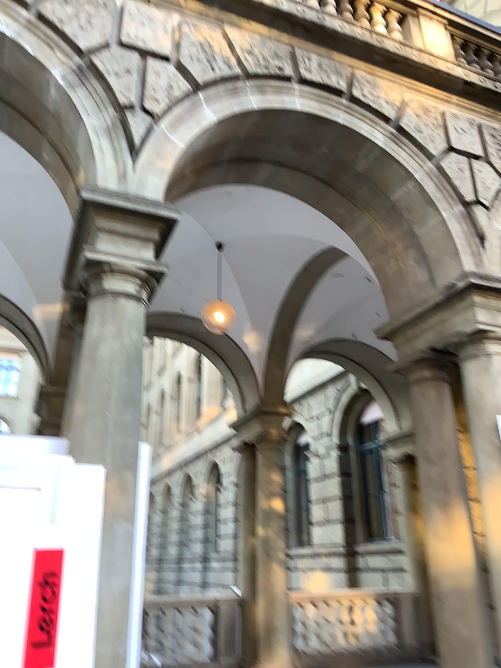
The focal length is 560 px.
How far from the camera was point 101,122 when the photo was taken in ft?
12.4

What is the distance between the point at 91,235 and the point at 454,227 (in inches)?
120

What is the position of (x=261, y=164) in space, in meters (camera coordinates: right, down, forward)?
(0.10, -1.41, 4.82)

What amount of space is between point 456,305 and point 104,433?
10.1 ft

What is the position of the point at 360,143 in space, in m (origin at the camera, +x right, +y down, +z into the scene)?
(0.95, -1.58, 4.78)

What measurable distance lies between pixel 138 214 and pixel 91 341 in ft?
2.79

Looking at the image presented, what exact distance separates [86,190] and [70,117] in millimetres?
668

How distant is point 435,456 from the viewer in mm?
4727

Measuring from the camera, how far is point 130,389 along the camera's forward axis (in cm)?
318

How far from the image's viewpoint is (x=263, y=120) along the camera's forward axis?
4539 mm

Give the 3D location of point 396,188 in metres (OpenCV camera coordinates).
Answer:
(1.29, -1.22, 4.87)

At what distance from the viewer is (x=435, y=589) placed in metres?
4.44

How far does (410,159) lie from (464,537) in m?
3.17

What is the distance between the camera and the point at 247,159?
15.6 feet

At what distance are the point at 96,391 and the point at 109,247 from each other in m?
0.88

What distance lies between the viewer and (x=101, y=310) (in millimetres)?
3309

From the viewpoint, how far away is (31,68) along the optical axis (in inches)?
150

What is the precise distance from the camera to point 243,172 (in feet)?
15.9
